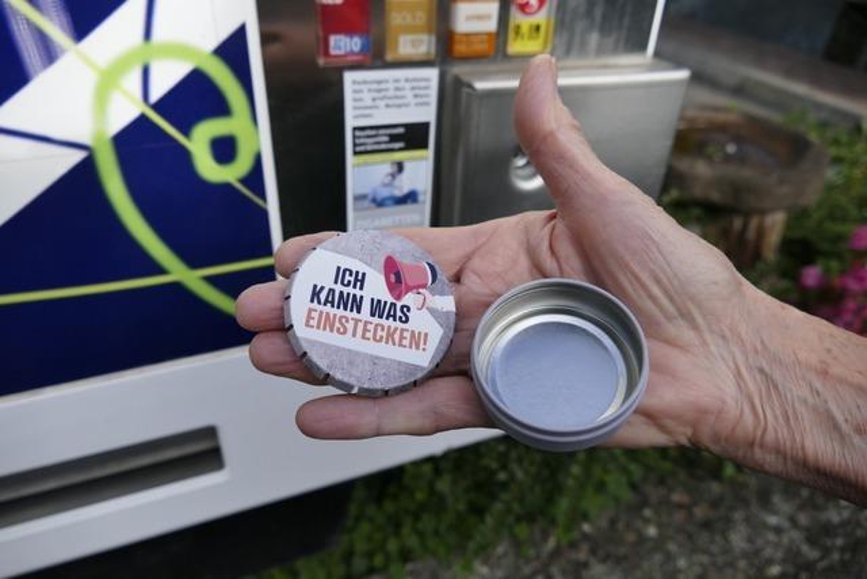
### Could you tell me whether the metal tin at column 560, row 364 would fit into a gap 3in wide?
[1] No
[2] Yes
2

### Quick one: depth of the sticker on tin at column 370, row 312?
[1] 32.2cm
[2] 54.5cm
1

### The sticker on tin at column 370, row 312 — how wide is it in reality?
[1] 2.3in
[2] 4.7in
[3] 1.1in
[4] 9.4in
1

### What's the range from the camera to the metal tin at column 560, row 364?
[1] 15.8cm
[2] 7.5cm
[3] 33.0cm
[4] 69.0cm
3

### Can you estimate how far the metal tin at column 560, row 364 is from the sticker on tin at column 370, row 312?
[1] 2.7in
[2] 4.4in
1

